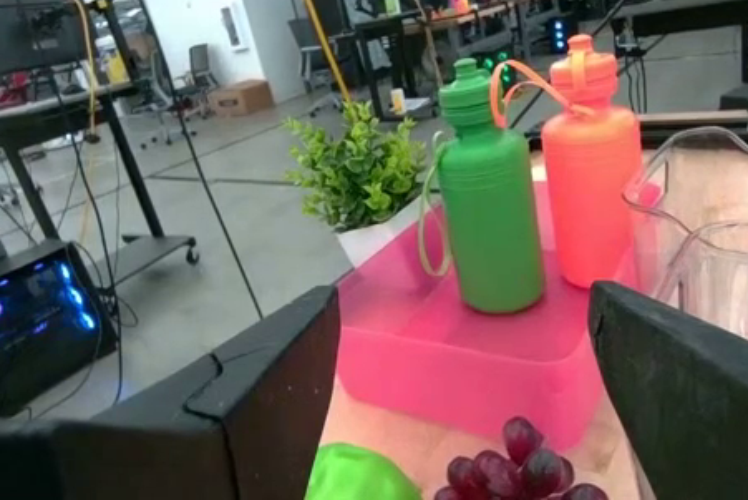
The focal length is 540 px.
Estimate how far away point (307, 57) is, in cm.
554.3
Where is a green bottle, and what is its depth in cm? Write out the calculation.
Position in the image: (483, 160)
Endpoints: (469, 60), (501, 312)
Size in the image = √((501 − 469)² + (312 − 60)²) = 254 px
True size ≈ 19.2 cm
Depth = focal length × true size / size in the image = 540 × 19.2 / 254 = 40.8 cm
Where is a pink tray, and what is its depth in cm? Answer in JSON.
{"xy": [446, 364], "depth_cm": 30.1}
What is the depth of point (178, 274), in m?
2.66
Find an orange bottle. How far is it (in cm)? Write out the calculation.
Position in the image: (591, 140)
Endpoints: (546, 163), (640, 156)
Size in the image = √((640 − 546)² + (163 − 156)²) = 94 px
True size ≈ 6.8 cm
Depth = focal length × true size / size in the image = 540 × 6.8 / 94 = 39.1 cm
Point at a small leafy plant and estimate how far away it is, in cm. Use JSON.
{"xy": [359, 175], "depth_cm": 45.2}
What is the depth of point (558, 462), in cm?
24.0
